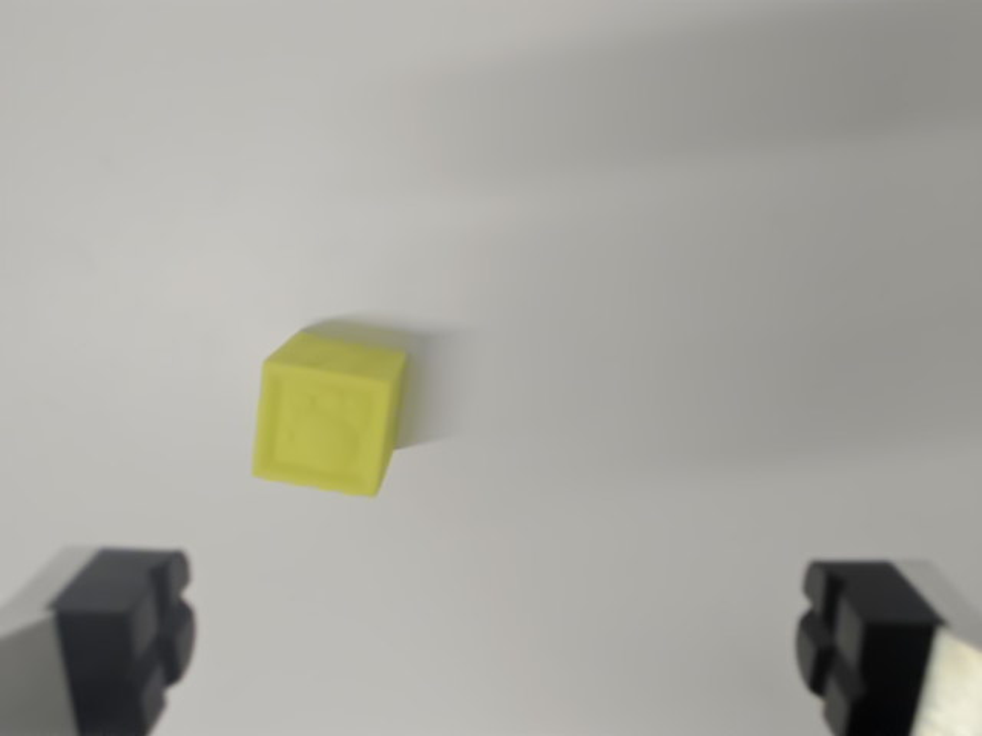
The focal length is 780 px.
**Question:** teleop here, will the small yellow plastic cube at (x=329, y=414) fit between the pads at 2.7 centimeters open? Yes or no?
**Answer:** no

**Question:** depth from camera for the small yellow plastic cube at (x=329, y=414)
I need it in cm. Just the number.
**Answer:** 33.1

